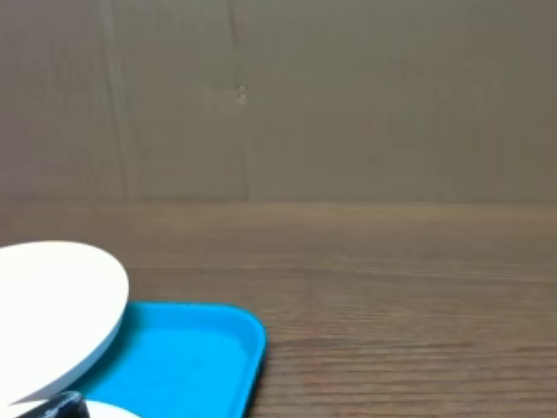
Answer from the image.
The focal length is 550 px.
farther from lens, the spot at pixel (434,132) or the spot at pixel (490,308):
The spot at pixel (434,132).
